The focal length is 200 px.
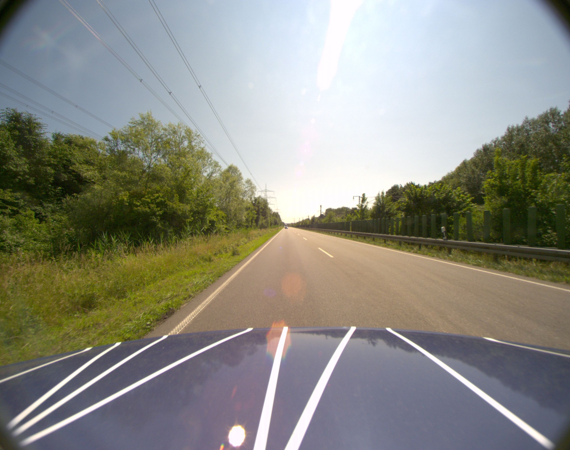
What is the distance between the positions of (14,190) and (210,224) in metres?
18.3

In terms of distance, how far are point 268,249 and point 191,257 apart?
237 inches

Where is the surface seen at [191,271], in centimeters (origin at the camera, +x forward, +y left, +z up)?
(821, 387, -182)

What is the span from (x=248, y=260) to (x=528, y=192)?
13.0m

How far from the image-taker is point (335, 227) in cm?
3068

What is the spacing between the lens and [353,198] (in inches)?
1811

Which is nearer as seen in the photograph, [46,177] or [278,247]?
[278,247]

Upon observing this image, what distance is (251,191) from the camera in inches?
1191

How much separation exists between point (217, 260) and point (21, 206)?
22082mm

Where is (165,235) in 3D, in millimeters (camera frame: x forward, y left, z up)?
(12450, 7491, -512)

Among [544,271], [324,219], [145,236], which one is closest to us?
[544,271]

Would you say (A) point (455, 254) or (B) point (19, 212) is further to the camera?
(B) point (19, 212)

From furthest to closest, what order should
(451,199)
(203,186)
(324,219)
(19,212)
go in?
(324,219) > (19,212) > (203,186) > (451,199)

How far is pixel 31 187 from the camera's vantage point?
19.8 meters

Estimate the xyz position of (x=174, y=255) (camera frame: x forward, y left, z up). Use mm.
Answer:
(7782, 4325, -1083)

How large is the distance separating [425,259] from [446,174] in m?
62.4

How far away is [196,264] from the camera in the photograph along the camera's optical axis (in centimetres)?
896

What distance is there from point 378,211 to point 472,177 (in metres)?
39.2

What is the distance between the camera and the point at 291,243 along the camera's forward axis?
59.3 ft

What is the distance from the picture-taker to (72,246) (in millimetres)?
13144

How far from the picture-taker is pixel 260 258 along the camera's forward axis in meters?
10.5

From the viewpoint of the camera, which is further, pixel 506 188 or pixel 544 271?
pixel 506 188

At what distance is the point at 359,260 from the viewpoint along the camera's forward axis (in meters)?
8.91
